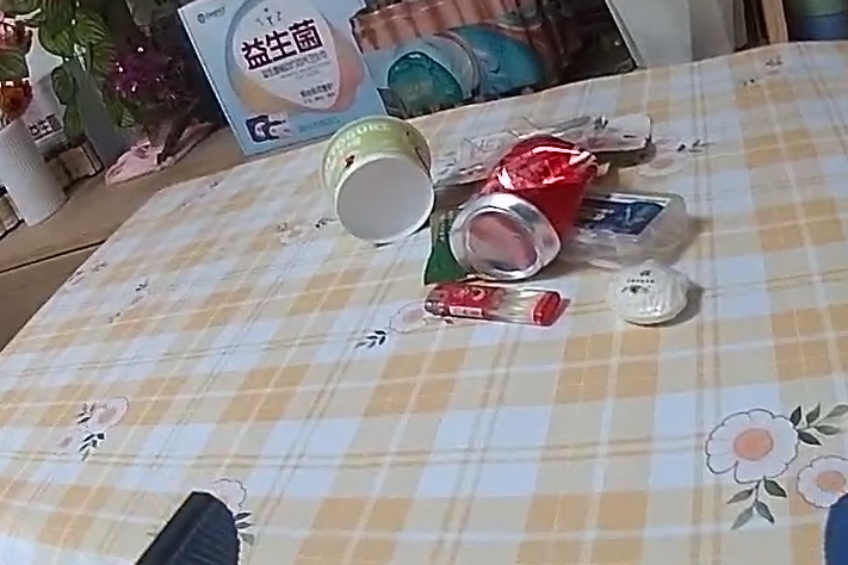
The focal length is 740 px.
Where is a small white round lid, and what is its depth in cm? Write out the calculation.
Position in the image: (650, 292)
Endpoints: (607, 293), (688, 293)
Apparent size = 688 − 607 = 81 px
True size ≈ 4.3 cm
Distance = focal length × true size / apparent size = 740 × 4.3 / 81 = 39.3 cm
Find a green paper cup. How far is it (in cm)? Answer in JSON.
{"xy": [379, 182], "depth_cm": 50.7}
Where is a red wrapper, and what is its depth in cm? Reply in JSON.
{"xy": [499, 304], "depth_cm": 41.9}
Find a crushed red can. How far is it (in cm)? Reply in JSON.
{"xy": [522, 212], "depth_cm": 40.7}
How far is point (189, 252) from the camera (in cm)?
66.2
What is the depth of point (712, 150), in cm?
51.5
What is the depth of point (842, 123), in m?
0.50
